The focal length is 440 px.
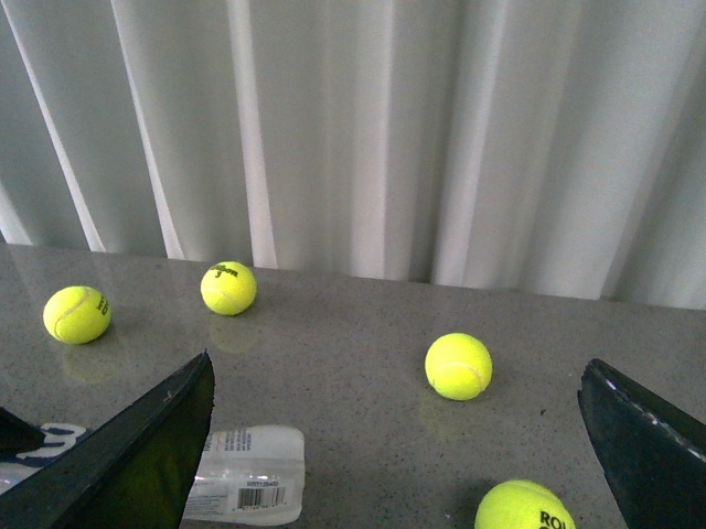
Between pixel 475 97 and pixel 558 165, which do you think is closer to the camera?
pixel 475 97

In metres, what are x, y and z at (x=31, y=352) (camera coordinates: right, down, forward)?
(-0.383, 0.098, 0.517)

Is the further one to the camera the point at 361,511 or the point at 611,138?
the point at 611,138

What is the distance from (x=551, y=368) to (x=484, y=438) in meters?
0.141

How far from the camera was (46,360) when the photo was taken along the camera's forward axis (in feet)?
1.655

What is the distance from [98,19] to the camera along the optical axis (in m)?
0.546

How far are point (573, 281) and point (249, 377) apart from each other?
46.9cm

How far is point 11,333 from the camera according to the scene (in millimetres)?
546

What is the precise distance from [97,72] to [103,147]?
105 mm

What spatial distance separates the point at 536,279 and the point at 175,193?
55.1cm

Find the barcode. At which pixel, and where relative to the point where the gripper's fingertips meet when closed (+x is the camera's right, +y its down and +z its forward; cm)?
(261, 497), offset (-7.1, 13.5, 20.2)

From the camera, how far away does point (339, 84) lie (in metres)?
0.559

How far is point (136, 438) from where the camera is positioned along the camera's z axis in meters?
0.071

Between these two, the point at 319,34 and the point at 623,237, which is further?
the point at 623,237

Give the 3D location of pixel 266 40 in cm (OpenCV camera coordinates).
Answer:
(-10.3, -27.2, 51.6)

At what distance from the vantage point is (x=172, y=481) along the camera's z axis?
0.270 feet

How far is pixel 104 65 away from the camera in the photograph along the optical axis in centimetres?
58.5

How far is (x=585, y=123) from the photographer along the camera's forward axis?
0.531 meters
